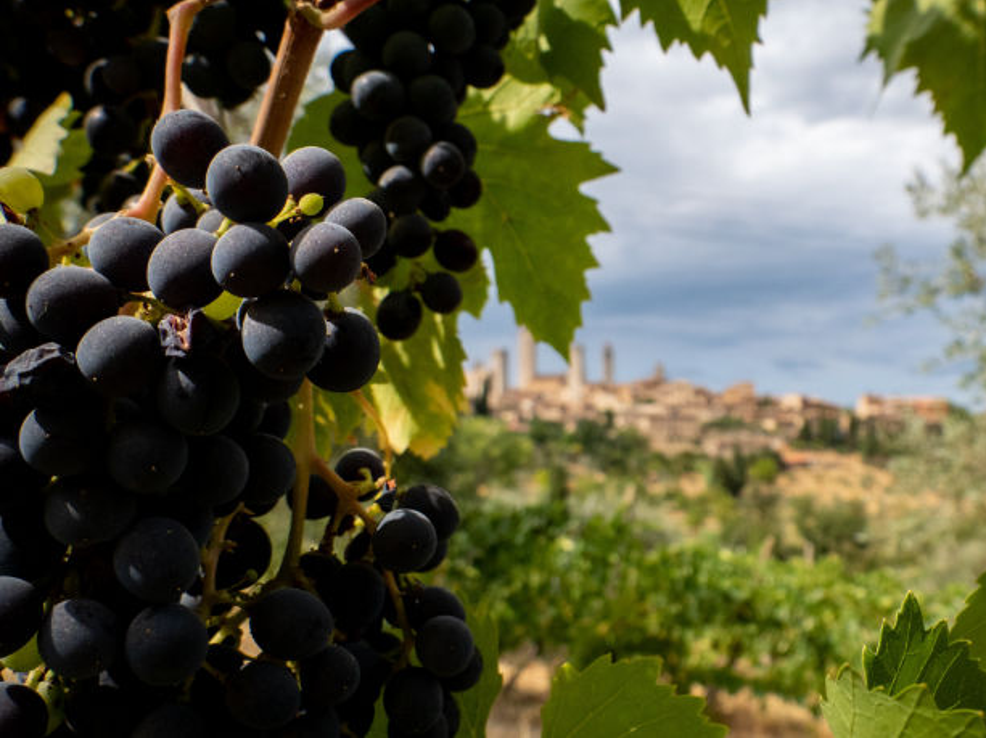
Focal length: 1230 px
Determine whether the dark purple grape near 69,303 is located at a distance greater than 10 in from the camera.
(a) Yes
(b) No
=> (b)
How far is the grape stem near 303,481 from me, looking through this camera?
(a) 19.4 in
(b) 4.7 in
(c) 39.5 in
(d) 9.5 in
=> (d)
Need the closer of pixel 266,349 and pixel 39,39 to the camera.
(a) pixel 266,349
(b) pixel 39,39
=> (a)
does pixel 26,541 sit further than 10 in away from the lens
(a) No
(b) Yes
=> (a)
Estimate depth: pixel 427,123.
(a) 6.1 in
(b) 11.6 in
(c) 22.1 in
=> (b)
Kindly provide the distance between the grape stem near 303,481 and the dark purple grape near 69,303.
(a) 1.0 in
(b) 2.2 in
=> (b)
